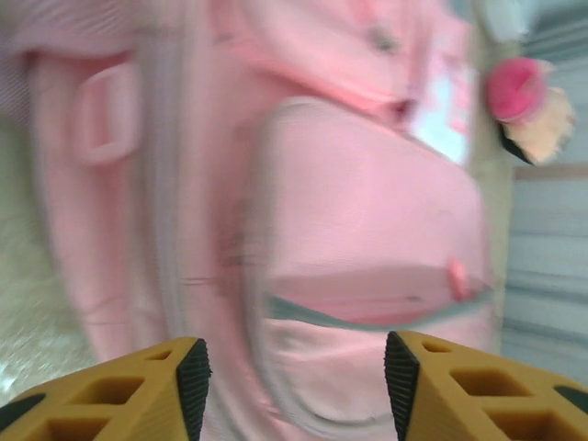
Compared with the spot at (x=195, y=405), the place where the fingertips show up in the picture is higher.
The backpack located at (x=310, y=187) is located 82 mm from the end effector's fingertips.
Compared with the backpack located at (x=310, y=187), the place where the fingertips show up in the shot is lower.
